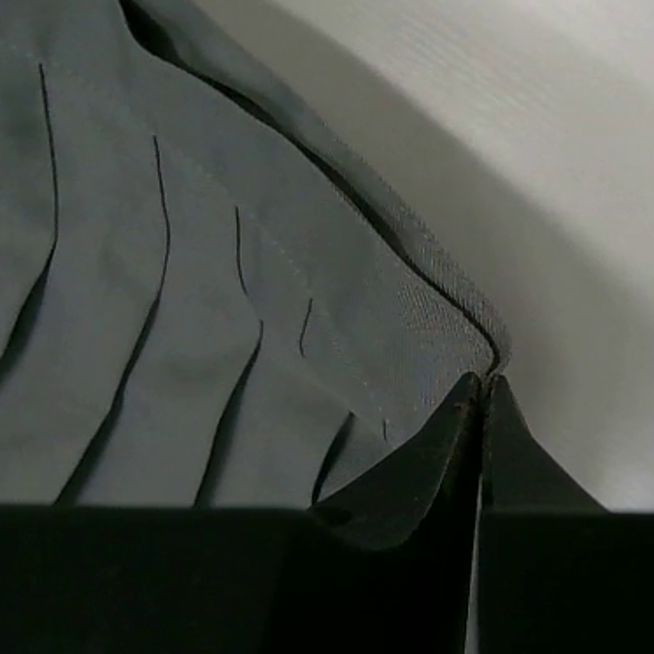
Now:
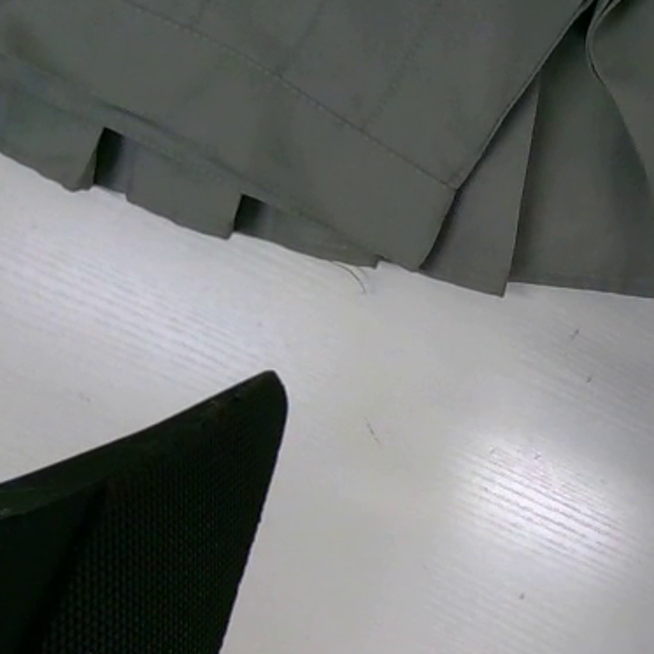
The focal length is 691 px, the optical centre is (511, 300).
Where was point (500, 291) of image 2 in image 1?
out of view
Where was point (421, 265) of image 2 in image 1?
out of view
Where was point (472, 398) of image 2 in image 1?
out of view
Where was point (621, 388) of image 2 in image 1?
out of view
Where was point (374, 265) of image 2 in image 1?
out of view
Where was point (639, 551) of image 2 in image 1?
out of view
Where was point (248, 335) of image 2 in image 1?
out of view
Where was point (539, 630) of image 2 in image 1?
out of view
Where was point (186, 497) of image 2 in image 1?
on the gripper
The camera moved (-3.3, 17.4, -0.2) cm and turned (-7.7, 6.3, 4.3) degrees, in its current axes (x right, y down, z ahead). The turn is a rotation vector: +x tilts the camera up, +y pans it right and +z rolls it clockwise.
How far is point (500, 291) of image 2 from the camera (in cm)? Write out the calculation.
In image 1: out of view, so can't triangulate
Estimated depth: about 29.8 cm
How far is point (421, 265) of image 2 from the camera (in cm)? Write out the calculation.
In image 1: out of view, so can't triangulate
Estimated depth: about 29.0 cm
